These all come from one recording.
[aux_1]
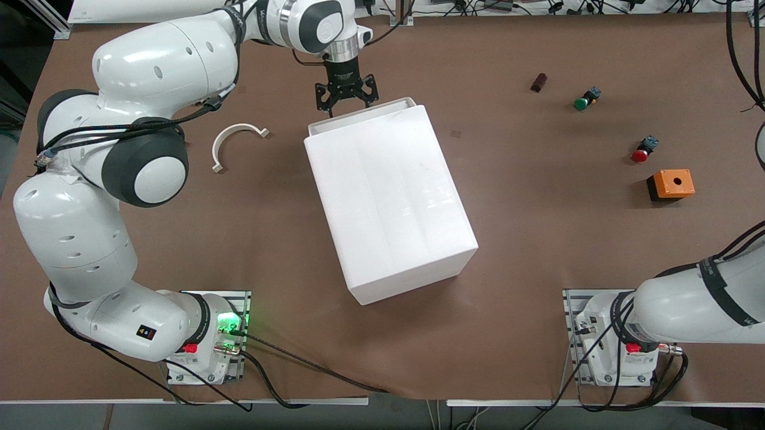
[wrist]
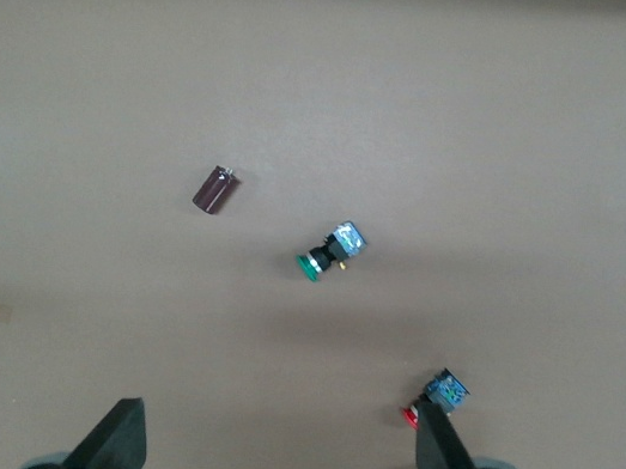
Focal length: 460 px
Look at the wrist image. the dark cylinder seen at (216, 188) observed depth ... 20.9 inches
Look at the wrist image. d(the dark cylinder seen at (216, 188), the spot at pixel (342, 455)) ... 14.5 inches
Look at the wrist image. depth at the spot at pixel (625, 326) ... 21.8 inches
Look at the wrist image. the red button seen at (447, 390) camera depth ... 21.3 inches
